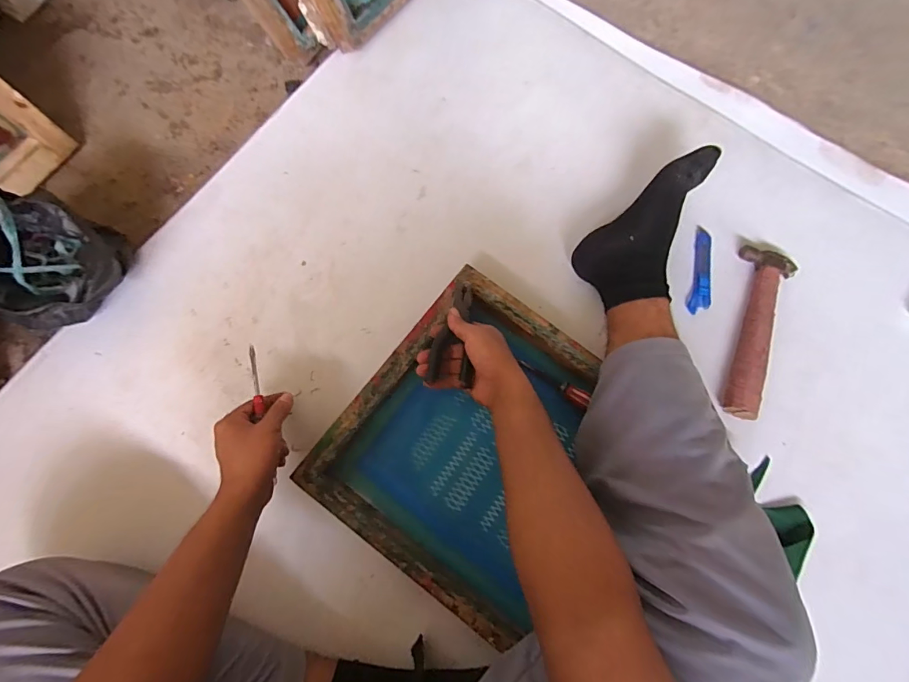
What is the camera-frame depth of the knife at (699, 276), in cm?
66.0
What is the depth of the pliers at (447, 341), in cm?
56.3
